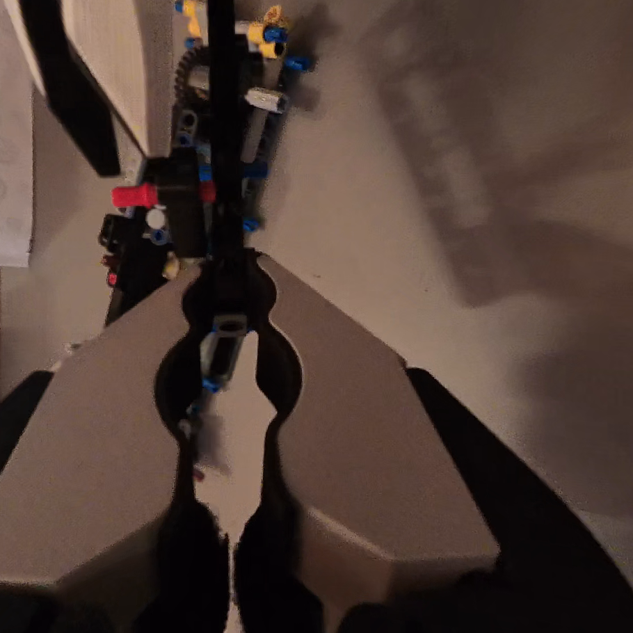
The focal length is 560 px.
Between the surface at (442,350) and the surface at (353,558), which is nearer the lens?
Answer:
The surface at (353,558)
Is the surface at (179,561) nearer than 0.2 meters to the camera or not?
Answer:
Yes
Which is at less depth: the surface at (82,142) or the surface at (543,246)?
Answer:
The surface at (82,142)
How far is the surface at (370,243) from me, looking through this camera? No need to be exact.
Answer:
~0.20 meters
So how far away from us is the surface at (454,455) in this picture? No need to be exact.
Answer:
~0.08 meters
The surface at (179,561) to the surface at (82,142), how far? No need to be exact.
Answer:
~0.10 meters
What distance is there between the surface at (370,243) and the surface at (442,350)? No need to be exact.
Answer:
~0.04 meters
